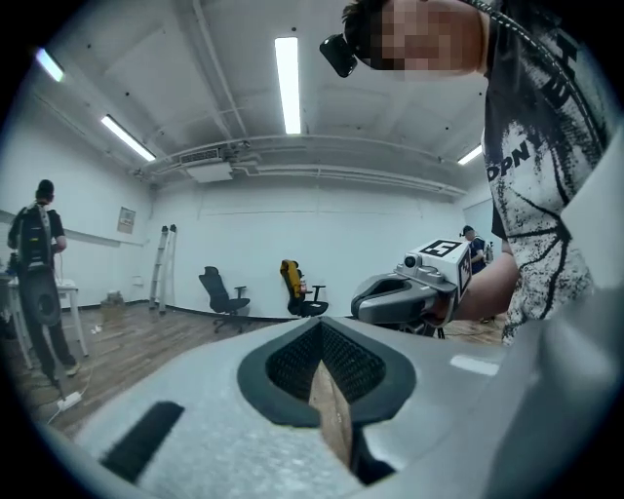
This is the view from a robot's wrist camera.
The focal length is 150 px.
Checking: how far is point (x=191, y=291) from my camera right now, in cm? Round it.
Looks like 262 centimetres.
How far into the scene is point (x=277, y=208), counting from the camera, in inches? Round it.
118 inches.
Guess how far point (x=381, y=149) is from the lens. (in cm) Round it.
It's 283 centimetres away.
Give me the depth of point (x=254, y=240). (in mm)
It's 2865 millimetres away.
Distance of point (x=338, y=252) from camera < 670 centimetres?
yes
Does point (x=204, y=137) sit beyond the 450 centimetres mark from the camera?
no
